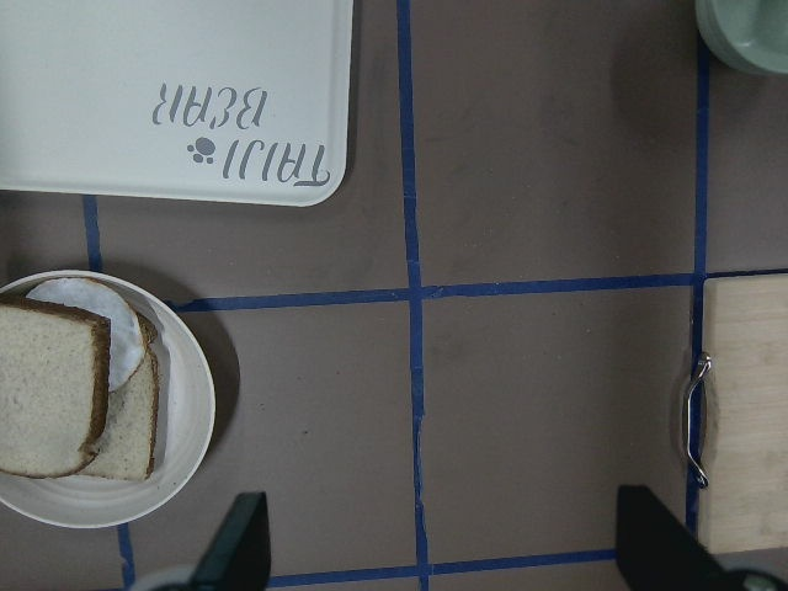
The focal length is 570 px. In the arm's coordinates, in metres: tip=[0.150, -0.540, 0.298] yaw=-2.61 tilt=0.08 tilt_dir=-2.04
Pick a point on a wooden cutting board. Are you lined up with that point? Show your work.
Wooden cutting board: pixel (745, 313)
Where the gripper would land: (387, 344)
Error right in the picture ≈ 0.291 m
Error up in the picture ≈ 0.017 m
Picture right, in the arm's axes = (cos(yaw), sin(yaw)) = (cos(-2.61), sin(-2.61)) = (-0.862, -0.507)
Picture up, in the arm's axes = (-sin(yaw), cos(yaw)) = (0.507, -0.862)
Move = error right × picture right + error up × picture up = 0.291 × (-0.862, -0.507) + 0.017 × (0.507, -0.862) = (-0.242, -0.162) m
New position = tip + move = (0.150, -0.540) + (-0.242, -0.162) = (-0.092, -0.702) m
Length of the move = √((-0.242)² + (-0.162)²) = 0.291 m
Lined up (within 0.02 m)? 0.291 ≥ 0.02, so no
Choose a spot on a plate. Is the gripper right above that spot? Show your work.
Plate: pixel (72, 501)
Where the gripper would land: (387, 344)
Error right in the picture ≈ -0.252 m
Error up in the picture ≈ -0.116 m
Picture right, in the arm's axes = (cos(yaw), sin(yaw)) = (cos(-2.61), sin(-2.61)) = (-0.862, -0.507)
Picture up, in the arm's axes = (-sin(yaw), cos(yaw)) = (0.507, -0.862)
Move = error right × picture right + error up × picture up = -0.252 × (-0.862, -0.507) + (-0.116) × (0.507, -0.862) = (0.158, 0.228) m
New position = tip + move = (0.150, -0.540) + (0.158, 0.228) = (0.308, -0.312) m
Length of the move = √(0.158² + 0.228²) = 0.277 m
Lined up (within 0.02 m)? 0.277 ≥ 0.02, so no
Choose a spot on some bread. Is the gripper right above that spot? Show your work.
Bread: pixel (53, 344)
Where the gripper would land: (387, 344)
Error right in the picture ≈ -0.235 m
Error up in the picture ≈ 0.015 m
Picture right, in the arm's axes = (cos(yaw), sin(yaw)) = (cos(-2.61), sin(-2.61)) = (-0.862, -0.507)
Picture up, in the arm's axes = (-sin(yaw), cos(yaw)) = (0.507, -0.862)
Move = error right × picture right + error up × picture up = -0.235 × (-0.862, -0.507) + 0.015 × (0.507, -0.862) = (0.210, 0.106) m
New position = tip + move = (0.150, -0.540) + (0.210, 0.106) = (0.360, -0.434) m
Length of the move = √(0.210² + 0.106²) = 0.235 m
Lined up (within 0.02 m)? 0.235 ≥ 0.02, so no
